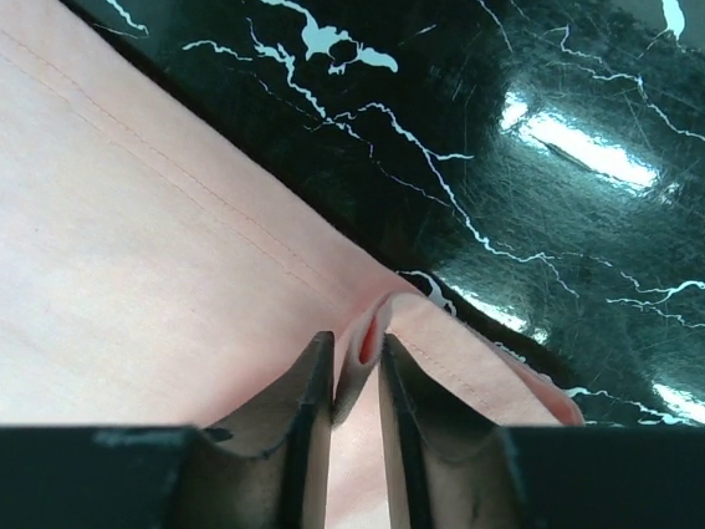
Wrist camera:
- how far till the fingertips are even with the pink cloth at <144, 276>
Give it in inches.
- 1.3 in
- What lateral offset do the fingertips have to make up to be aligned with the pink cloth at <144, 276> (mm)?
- 76 mm left
